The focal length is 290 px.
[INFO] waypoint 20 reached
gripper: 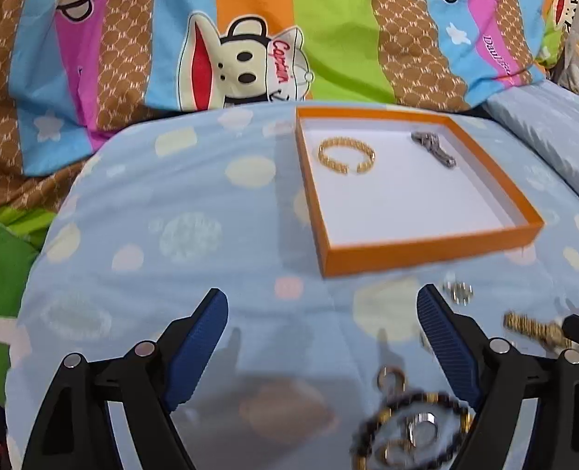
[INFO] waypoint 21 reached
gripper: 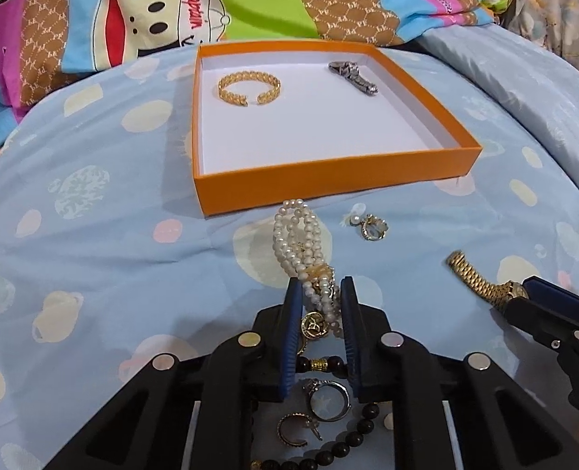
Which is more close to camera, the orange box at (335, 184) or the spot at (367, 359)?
The spot at (367, 359)
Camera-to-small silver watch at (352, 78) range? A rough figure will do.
27 centimetres
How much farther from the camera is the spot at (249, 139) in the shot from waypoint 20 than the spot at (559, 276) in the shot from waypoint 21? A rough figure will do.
15 centimetres
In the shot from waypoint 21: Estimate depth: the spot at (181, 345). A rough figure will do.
12 centimetres
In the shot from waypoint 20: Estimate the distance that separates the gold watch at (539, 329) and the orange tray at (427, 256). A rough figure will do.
11 centimetres
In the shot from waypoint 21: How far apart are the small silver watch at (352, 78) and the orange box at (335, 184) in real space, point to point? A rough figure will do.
17 centimetres
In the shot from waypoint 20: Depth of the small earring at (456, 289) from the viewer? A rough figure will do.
18 centimetres
